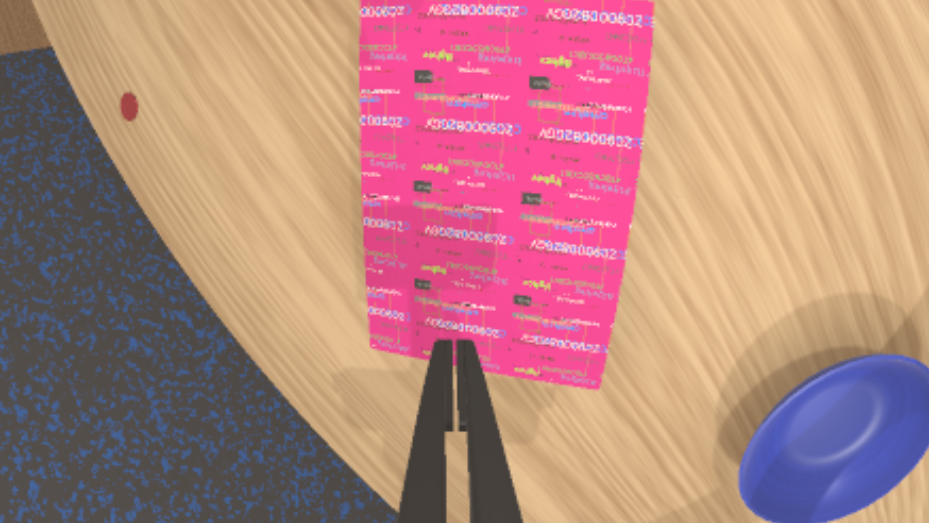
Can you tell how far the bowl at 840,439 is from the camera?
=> ~26.2cm.
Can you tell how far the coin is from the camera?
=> ~32.8cm.
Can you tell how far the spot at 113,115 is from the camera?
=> ~33.8cm.
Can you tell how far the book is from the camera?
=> ~24.0cm.
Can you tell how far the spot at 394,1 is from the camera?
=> ~22.1cm.
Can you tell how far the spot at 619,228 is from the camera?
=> ~23.3cm.
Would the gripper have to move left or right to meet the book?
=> Right.
